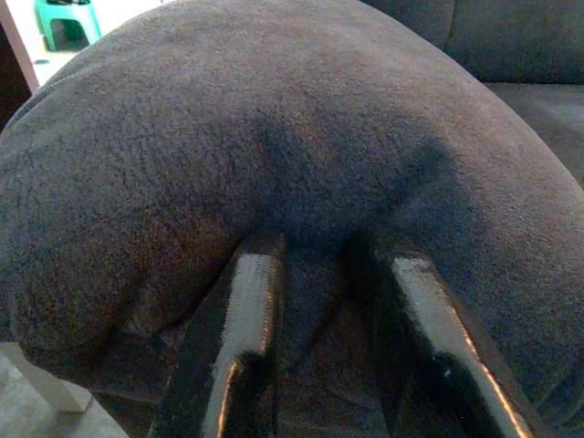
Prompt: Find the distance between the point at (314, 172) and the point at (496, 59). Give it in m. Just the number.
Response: 0.66

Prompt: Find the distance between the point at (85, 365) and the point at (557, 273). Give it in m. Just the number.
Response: 0.13

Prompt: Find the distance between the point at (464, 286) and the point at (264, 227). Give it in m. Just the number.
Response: 0.06

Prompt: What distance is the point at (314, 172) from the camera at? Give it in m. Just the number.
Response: 0.10

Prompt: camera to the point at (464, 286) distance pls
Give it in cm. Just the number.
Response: 10

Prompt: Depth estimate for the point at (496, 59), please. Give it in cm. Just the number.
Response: 61

